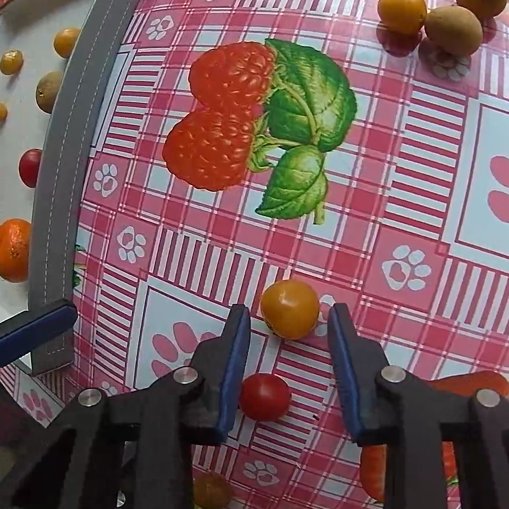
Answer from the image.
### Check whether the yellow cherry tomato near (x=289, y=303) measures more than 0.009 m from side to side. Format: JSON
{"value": true}

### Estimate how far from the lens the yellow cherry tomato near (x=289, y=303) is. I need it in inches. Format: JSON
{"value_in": 4.5}

